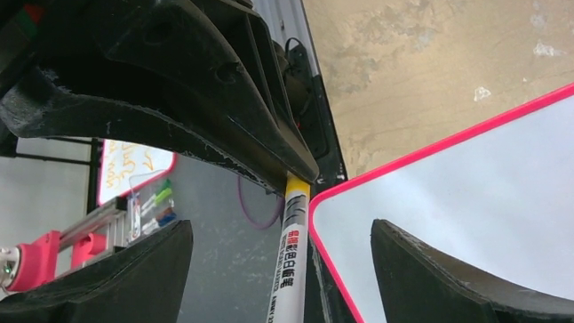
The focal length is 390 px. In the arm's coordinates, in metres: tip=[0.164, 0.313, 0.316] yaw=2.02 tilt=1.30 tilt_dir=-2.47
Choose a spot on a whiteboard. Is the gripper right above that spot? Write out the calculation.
Whiteboard: at (524, 195)
Spot straight below the gripper: (279, 229)
Offset right in the image ~ 0.069 m
Offset up in the image ~ 0.035 m
Image right, in the arm's axes = (cos(yaw), sin(yaw)) = (cos(2.02), sin(2.02)) = (-0.434, 0.901)
Image up, in the arm's axes = (-sin(yaw), cos(yaw)) = (-0.901, -0.434)
Move = offset right * image right + offset up * image up = 0.069 * (-0.434, 0.901) + 0.035 * (-0.901, -0.434) = (-0.061, 0.047) m
Goal = tip + move = (0.164, 0.313) + (-0.061, 0.047) = (0.103, 0.360) m
Distance to move = sqrt((-0.061)**2 + 0.047**2) = 0.077 m
Lined up (within 0.02 m)? 0.077 >= 0.02, so no
